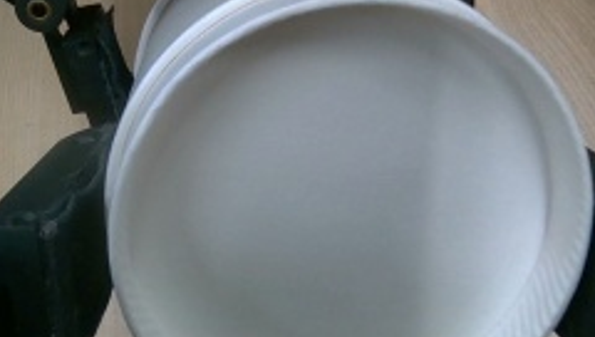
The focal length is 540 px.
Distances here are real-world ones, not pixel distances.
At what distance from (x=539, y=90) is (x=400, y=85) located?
0.017m

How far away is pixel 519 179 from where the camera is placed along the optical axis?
0.073 metres

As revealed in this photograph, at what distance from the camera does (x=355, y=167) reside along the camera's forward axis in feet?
0.230

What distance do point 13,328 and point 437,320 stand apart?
5.6cm

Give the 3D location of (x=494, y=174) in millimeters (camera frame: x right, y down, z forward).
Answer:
(26, 1, 73)

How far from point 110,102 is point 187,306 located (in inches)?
2.75

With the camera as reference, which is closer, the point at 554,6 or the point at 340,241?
the point at 340,241

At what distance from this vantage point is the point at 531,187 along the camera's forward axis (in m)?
0.074

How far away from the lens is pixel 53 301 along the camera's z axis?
6.7 cm

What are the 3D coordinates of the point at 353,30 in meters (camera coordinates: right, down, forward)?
(0.006, -0.016, 0.063)

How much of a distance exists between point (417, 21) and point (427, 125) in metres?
0.014

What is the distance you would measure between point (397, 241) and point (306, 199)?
1.4 cm

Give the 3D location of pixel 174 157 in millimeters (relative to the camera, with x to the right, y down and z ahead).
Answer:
(-15, -1, 67)

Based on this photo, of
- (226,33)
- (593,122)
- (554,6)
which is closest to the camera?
(226,33)

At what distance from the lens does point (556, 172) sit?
7.3cm

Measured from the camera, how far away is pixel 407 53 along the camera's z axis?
6.5cm

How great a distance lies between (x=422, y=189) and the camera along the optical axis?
0.072 m

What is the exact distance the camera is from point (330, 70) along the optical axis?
6.5 cm

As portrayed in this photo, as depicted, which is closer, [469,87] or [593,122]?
[469,87]

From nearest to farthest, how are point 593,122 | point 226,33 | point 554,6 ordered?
point 226,33 < point 593,122 < point 554,6

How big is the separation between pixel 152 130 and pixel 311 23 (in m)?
0.023

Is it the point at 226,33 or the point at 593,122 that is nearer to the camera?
the point at 226,33

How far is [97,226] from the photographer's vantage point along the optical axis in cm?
7.7
